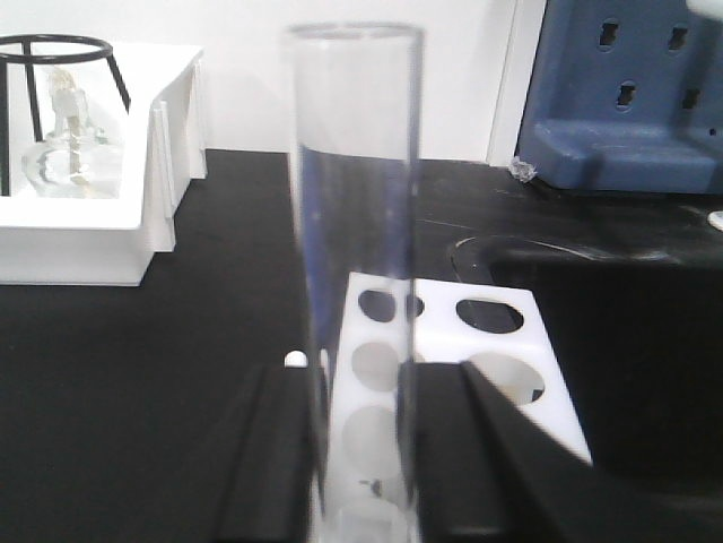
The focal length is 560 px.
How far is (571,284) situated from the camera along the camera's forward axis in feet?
1.407

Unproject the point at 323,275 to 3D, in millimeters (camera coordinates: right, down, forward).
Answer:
(-6, 3, 87)

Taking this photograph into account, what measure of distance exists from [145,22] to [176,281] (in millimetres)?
302

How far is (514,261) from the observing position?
426 mm

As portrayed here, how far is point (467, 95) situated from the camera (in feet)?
1.915

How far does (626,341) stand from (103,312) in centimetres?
38.4

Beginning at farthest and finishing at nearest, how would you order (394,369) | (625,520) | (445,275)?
(445,275)
(394,369)
(625,520)

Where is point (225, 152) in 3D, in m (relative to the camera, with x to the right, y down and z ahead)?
(-0.143, -0.108, 0.588)

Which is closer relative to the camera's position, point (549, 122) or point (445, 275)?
point (445, 275)

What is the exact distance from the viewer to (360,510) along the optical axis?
0.336 ft

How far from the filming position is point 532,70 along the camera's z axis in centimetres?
55.9

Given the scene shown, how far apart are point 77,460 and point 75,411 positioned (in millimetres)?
31

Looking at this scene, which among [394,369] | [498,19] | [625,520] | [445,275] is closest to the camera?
[625,520]

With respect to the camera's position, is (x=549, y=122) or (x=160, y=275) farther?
(x=549, y=122)

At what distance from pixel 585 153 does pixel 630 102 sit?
110 mm

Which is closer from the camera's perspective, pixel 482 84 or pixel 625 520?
pixel 625 520

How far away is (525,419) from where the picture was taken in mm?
87

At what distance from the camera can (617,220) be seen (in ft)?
1.638

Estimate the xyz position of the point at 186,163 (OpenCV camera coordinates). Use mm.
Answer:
(-150, -79, 481)

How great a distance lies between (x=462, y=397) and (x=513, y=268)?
13.40 inches

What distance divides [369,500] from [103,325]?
0.885 ft

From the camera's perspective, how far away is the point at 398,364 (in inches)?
3.75

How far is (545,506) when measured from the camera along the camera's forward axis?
6.5 centimetres
